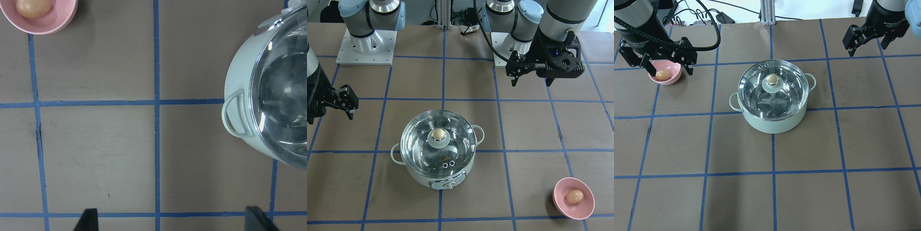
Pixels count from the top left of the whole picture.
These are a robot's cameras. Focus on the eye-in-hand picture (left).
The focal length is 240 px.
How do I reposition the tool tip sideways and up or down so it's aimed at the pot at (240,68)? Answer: Right by 12.7 cm; up by 12.4 cm.
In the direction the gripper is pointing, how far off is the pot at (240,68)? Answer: 22.7 cm.
